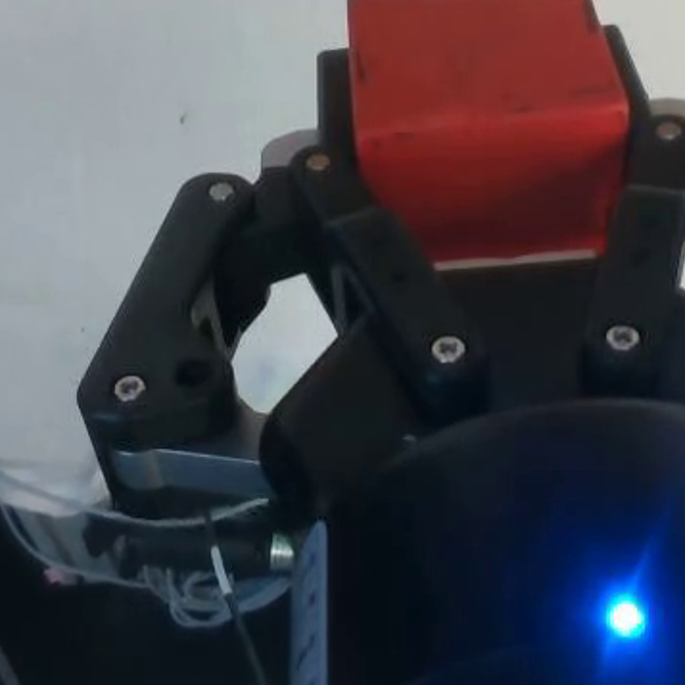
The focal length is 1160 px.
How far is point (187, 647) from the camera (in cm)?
108.3
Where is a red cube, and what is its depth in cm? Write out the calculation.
Location: (484, 110)
Endpoints: (354, 130), (630, 108)
Size in pixels = √((630 - 354)² + (130 - 108)²) = 277 px
Physical size ≈ 4.1 cm
Distance from the camera = focal length · physical size / size in pixels = 1160 · 4.1 / 277 = 17.2 cm
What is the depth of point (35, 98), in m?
0.63
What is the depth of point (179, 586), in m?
1.04
